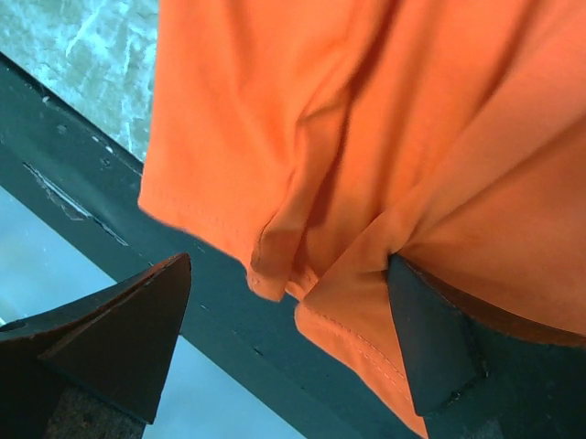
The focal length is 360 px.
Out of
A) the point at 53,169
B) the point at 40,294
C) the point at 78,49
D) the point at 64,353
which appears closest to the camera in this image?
the point at 64,353

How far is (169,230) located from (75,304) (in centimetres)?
12.4

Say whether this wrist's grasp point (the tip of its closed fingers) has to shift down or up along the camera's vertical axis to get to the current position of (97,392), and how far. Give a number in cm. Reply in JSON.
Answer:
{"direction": "down", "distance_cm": 2.2}

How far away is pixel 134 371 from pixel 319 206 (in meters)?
0.086

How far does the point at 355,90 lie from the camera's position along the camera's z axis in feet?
0.401

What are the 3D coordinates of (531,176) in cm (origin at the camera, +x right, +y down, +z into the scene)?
(7.0, -1.2, 10.8)

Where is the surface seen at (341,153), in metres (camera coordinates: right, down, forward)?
(0.015, -0.024, 0.134)

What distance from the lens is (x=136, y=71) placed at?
169 mm

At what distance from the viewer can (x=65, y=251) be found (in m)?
0.307

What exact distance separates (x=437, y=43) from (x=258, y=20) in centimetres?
6.2

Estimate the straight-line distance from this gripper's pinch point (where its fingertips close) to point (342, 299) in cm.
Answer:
3.0

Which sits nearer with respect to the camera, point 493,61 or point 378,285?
point 493,61

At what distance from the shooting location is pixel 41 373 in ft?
0.213

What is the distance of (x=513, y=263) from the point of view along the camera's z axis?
0.121 m

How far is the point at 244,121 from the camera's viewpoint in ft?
0.468

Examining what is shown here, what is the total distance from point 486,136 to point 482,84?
0.050 ft

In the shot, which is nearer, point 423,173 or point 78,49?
point 423,173

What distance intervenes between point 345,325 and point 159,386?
3.22 inches

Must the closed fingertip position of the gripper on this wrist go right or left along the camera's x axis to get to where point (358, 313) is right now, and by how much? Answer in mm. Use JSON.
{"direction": "right", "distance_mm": 31}

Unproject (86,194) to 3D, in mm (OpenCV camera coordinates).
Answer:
(-143, -16, 238)

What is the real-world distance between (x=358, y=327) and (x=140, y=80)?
0.507 ft

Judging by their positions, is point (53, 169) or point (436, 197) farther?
point (53, 169)

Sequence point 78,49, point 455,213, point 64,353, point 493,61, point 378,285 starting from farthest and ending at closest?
point 78,49 → point 378,285 → point 455,213 → point 493,61 → point 64,353

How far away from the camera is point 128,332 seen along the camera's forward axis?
9.6 centimetres

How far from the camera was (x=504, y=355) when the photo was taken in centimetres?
6.3

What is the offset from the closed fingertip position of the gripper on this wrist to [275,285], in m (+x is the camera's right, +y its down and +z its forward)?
(-0.006, 0.013, 0.016)

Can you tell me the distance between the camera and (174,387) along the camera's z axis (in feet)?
1.091
